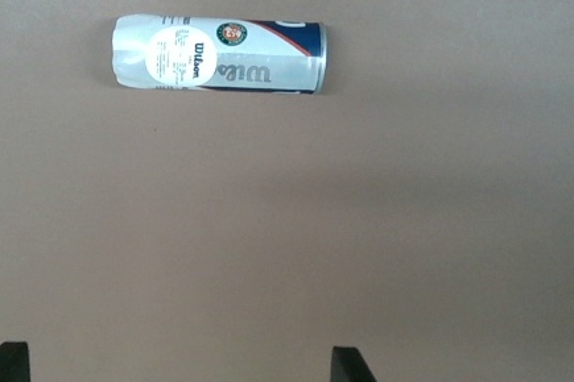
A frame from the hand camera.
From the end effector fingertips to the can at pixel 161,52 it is 39 centimetres.
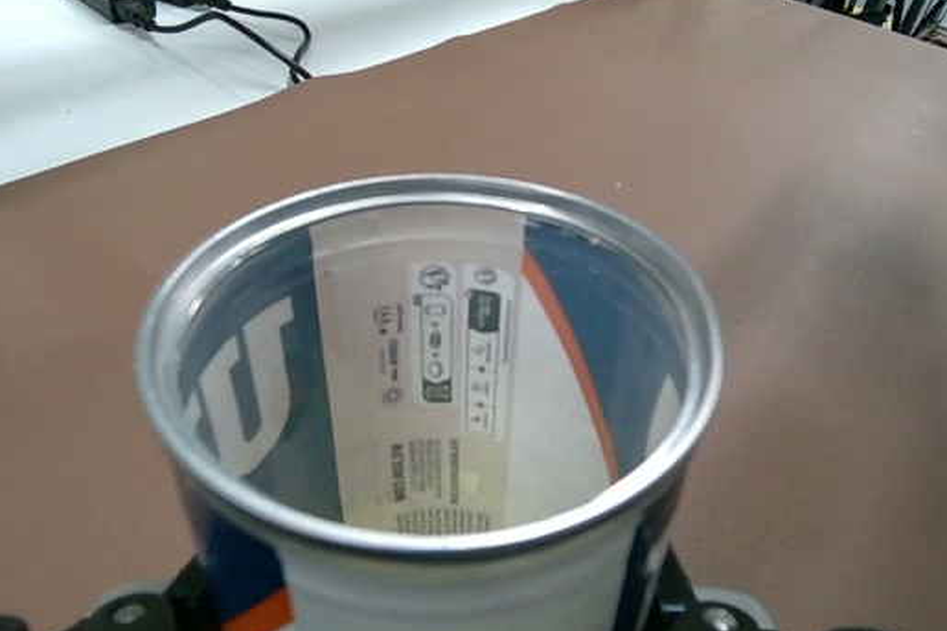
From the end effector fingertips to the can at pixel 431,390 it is 4 centimetres.
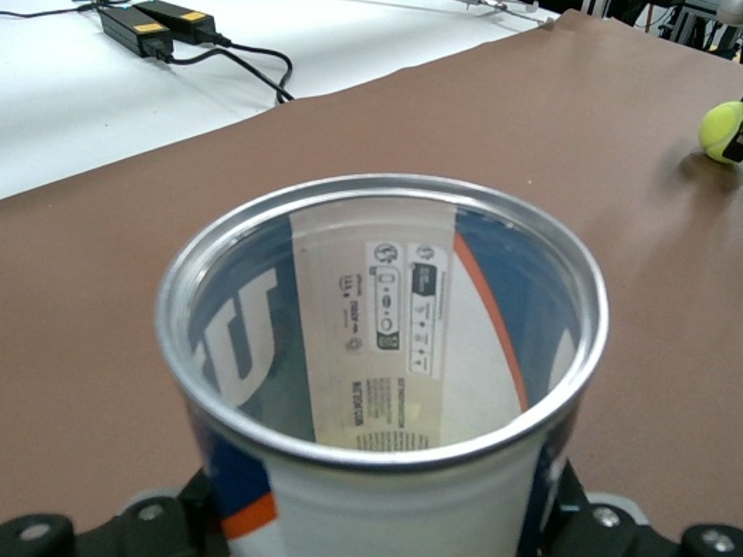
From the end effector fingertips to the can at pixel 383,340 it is 4 centimetres.
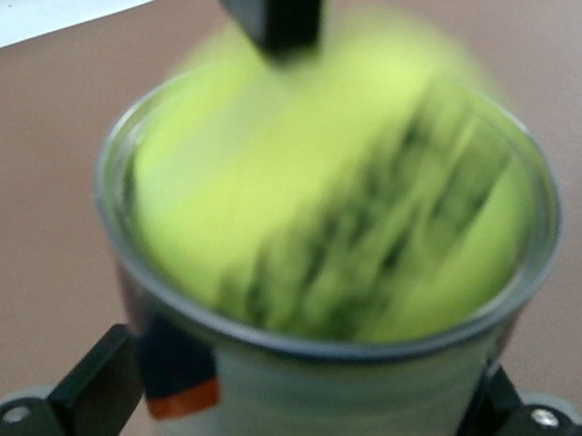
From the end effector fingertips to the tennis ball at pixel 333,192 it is 8 centimetres.
